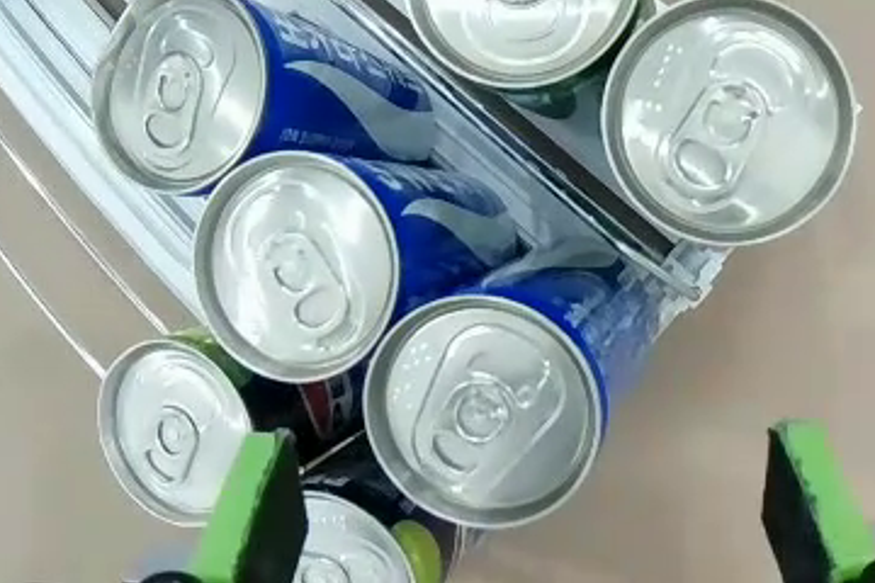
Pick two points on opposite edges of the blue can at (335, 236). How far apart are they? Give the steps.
Real span ≈ 4.5 cm
Endpoints: (279, 154), (394, 320)
Span in the image = √((394 - 279)² + (320 - 154)²) = 202 px
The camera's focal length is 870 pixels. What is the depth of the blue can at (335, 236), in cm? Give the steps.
Depth = focal length · real span / span in the image = 870 · 4.5 / 202 = 19.4 cm
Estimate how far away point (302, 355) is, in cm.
19.0
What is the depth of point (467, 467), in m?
0.182
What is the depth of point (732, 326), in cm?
31.1
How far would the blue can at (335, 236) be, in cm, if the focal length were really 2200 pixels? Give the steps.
Depth = focal length · real span / span in the image = 2200 · 4.5 / 202 = 49.0 cm
